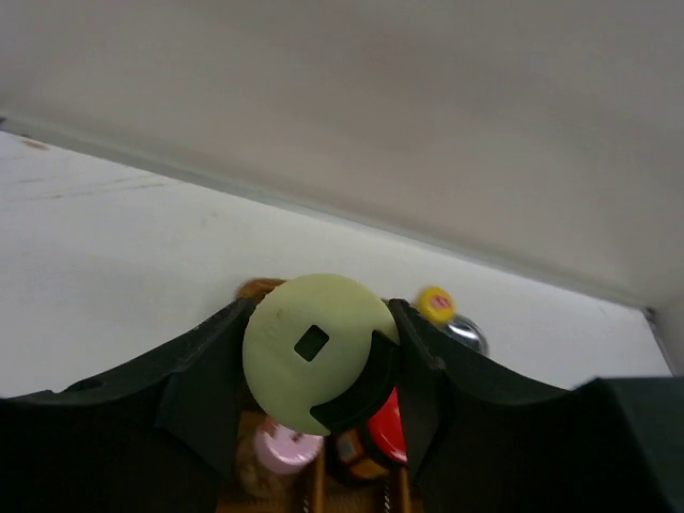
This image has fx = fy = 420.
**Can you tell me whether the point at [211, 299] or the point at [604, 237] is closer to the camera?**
The point at [211, 299]

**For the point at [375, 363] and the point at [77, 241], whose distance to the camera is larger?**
The point at [77, 241]

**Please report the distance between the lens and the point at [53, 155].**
Approx. 21.5 inches

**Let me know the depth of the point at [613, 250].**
Approx. 27.3 inches

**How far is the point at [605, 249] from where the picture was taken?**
Approx. 27.3 inches

